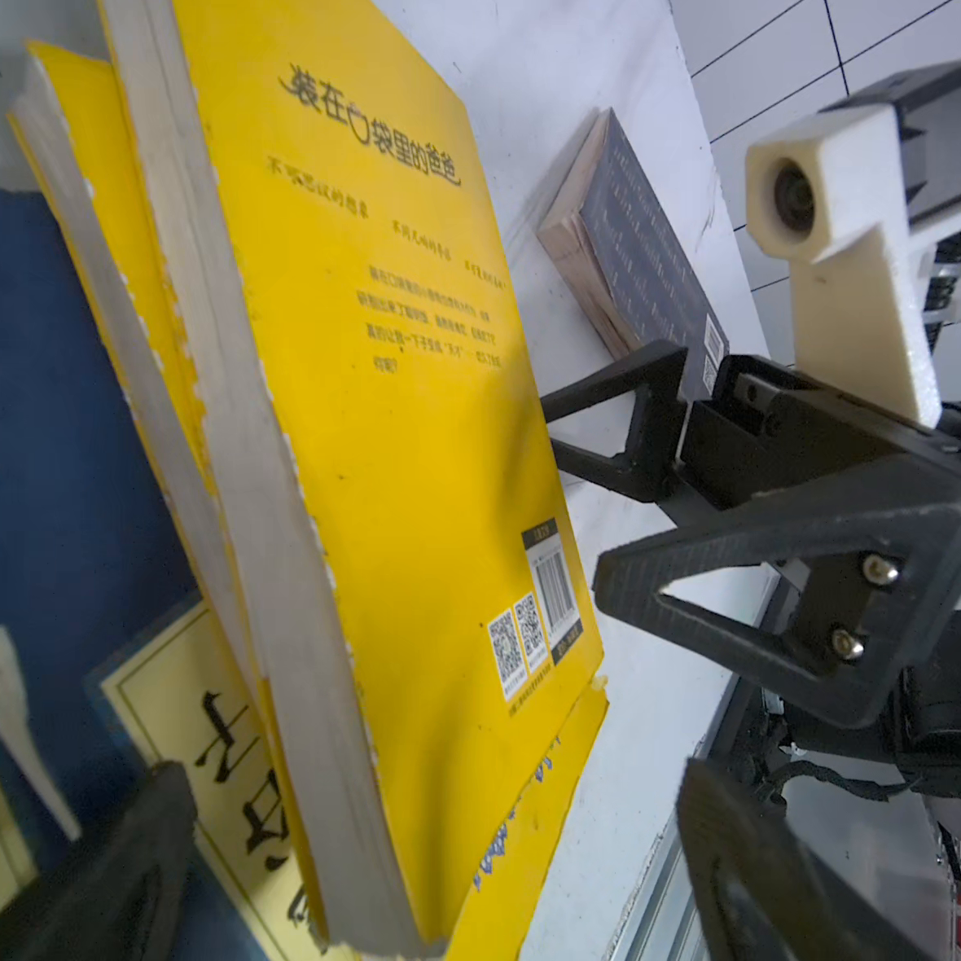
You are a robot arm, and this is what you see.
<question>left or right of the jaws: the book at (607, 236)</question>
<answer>From what I can see, right.</answer>
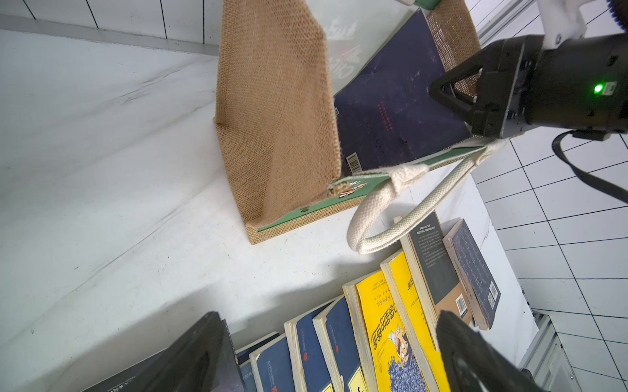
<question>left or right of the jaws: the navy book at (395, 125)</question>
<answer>From what I can see, right.</answer>
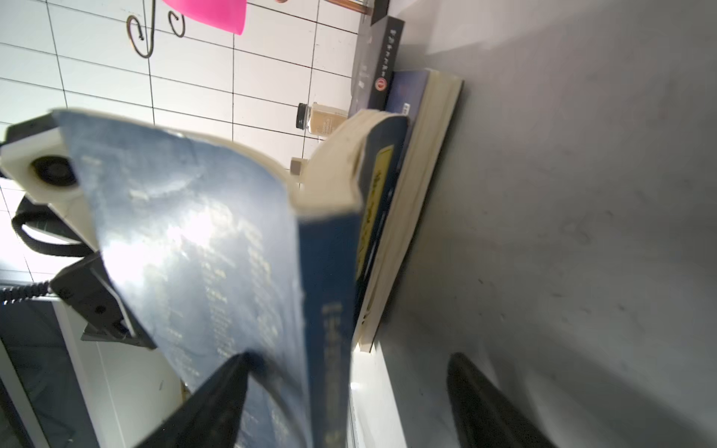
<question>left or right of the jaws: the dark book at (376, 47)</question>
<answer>From what I can see, right.</answer>
